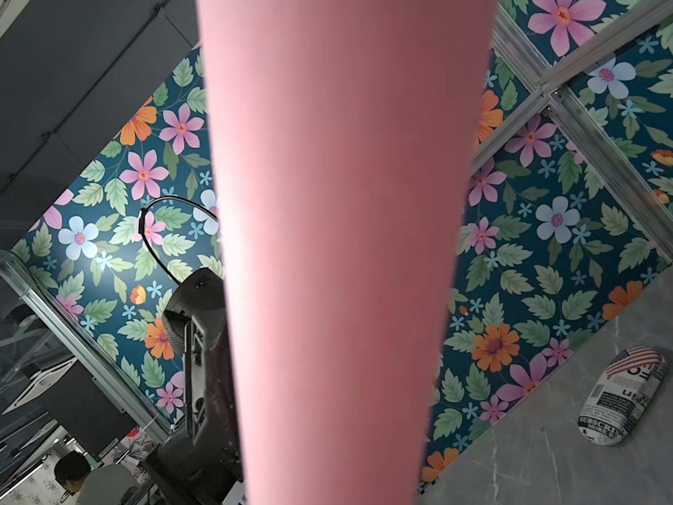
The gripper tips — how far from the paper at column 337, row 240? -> 0.071 m.
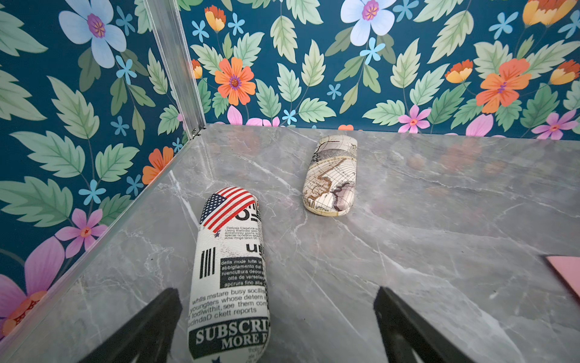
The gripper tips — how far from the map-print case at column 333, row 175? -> 0.168 m.
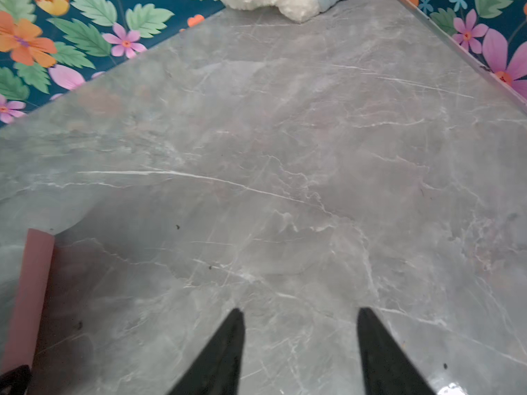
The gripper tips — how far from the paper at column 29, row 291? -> 0.315 m.
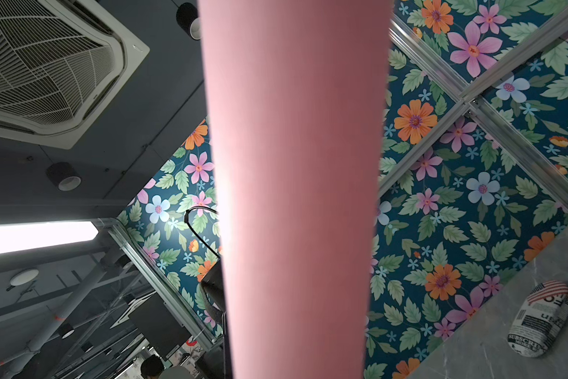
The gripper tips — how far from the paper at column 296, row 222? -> 0.062 m.
